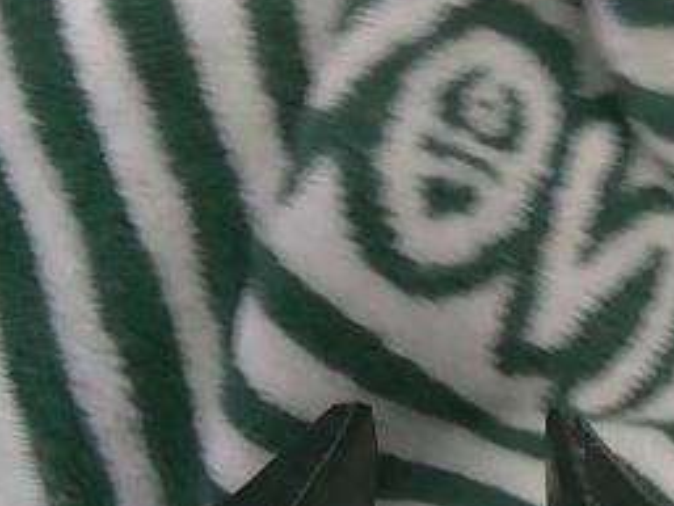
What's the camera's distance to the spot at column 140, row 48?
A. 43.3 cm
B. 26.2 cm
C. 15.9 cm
C
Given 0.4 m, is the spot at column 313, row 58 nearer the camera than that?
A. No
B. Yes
B
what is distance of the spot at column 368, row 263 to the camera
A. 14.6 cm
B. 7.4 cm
A
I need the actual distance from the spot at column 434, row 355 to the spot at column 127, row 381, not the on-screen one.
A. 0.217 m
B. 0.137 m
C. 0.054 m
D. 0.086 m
C
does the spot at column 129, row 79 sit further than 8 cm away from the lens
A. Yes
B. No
A
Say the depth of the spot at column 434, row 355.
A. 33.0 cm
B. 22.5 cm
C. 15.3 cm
C
